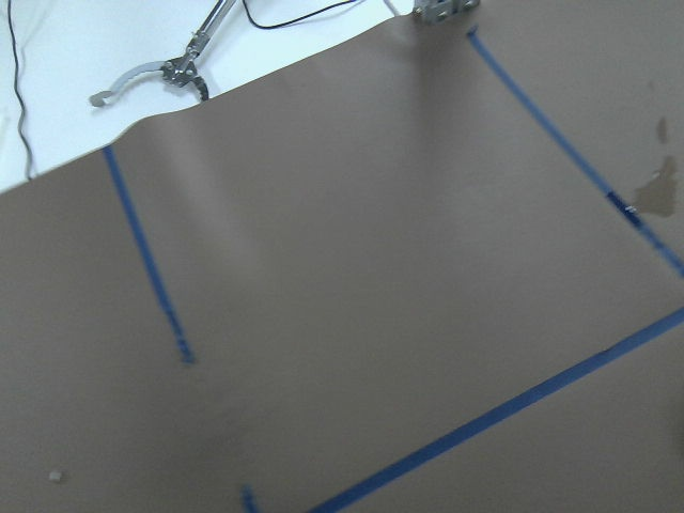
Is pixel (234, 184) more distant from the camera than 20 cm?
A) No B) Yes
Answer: B) Yes
